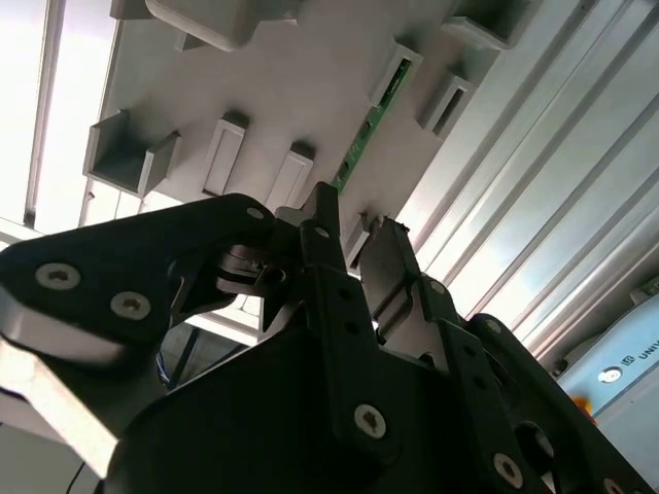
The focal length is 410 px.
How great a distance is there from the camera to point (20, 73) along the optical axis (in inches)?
10.24

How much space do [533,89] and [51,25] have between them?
301mm

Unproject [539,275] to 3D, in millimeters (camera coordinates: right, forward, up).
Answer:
(170, 327, -25)

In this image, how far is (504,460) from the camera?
0.069m

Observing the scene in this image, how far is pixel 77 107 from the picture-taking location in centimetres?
27.0

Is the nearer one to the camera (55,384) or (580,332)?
(55,384)

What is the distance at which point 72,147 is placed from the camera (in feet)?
0.935

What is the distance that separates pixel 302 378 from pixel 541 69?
258 mm

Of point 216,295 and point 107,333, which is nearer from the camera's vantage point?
point 107,333

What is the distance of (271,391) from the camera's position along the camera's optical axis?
0.070 metres

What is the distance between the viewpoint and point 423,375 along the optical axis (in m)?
0.089

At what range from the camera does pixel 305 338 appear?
8.5cm

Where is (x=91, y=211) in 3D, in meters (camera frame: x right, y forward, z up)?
(-0.183, 0.312, 0.025)

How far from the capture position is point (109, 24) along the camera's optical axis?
0.801 feet

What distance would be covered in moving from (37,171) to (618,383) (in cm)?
48.1

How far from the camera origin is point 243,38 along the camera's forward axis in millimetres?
121

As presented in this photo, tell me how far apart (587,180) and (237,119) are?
9.66 inches

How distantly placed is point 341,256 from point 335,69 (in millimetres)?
174

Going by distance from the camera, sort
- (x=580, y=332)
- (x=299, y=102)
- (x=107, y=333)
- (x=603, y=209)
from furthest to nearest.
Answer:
(x=580, y=332) > (x=603, y=209) > (x=299, y=102) > (x=107, y=333)

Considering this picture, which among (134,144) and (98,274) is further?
(134,144)

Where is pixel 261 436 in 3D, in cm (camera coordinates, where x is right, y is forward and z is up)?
(-1.0, 6.3, -3.0)

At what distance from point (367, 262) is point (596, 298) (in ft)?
0.915

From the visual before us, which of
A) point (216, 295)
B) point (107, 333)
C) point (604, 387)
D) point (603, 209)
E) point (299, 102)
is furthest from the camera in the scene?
point (604, 387)
